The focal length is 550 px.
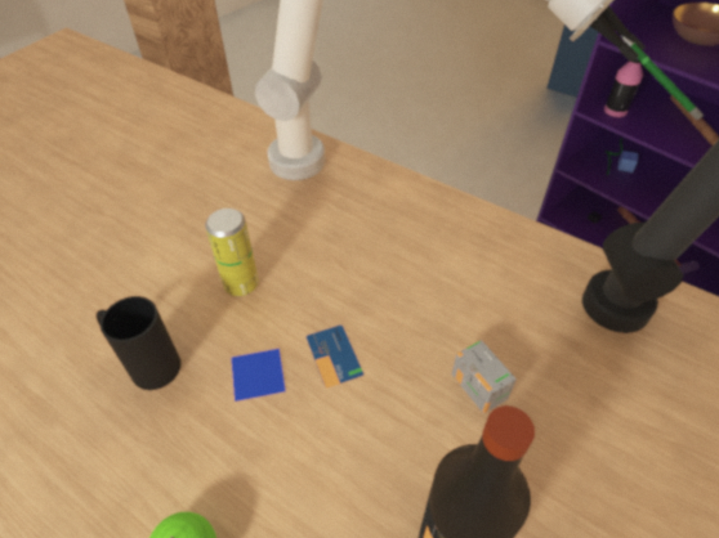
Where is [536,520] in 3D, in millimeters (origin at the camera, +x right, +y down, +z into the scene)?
(190, 272, 606)

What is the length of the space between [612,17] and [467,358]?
1.447 ft

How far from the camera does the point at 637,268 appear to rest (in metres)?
0.68

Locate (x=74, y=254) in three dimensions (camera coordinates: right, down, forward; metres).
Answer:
(-0.455, -0.024, 0.861)

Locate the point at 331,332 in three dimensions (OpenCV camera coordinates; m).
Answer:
(-0.039, 0.088, 0.763)

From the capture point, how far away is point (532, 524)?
60.3 cm

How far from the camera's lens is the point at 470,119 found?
264.7 cm

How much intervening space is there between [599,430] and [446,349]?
0.670ft

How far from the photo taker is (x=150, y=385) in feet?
2.28

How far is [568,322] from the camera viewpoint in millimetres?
774

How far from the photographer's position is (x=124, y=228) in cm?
89.8

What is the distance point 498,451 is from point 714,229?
152.0cm

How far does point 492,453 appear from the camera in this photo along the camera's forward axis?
0.36 m

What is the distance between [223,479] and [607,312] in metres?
0.53

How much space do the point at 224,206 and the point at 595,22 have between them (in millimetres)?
606

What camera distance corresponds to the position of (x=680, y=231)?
2.103ft

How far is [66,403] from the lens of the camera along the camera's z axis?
2.275 ft
